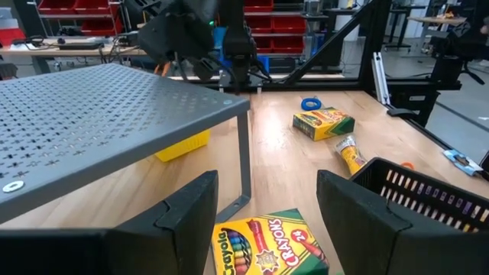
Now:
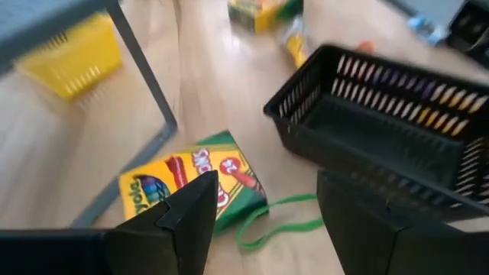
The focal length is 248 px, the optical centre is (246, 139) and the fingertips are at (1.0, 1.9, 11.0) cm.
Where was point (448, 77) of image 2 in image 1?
[484, 200]
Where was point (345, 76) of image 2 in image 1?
[393, 184]
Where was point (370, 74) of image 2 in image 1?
[415, 187]
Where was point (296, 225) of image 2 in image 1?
out of view
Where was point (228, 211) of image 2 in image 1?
[298, 270]
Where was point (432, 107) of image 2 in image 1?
[471, 224]
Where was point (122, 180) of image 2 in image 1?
[213, 229]
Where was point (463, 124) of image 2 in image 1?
out of view
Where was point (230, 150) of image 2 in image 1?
[299, 223]
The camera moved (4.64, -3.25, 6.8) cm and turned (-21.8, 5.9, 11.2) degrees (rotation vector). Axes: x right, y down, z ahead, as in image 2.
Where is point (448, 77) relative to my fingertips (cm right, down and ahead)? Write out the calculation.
Same point in image 1: (484, 200)
Lens distortion: small, but there's too little parallax to triangulate reliably
Estimated depth ≈ 19.0 cm
Right of the camera ≈ 15.7 cm
Down from the camera ≈ -4.8 cm
Offset = (right, down, depth) − fingertips = (15.7, -4.8, 19.0) − (1.0, 1.9, 11.0) = (14.7, -6.7, 8.0) cm
Between the fingers? no
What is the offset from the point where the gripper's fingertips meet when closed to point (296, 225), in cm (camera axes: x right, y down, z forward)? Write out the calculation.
Same point in image 1: out of view, so can't triangulate
Estimated depth ≈ 18.3 cm
Right of the camera = (x − centre x) × depth / focal length = (296 − 246) × 18.3 / 248 = 3.7 cm
Down from the camera = (y − centre y) × depth / focal length = (225 − 139) × 18.3 / 248 = 6.3 cm
Offset = (right, down, depth) − fingertips = (3.7, 6.3, 18.3) − (1.0, 1.9, 11.0) = (2.7, 4.4, 7.3) cm
Between the fingers? no
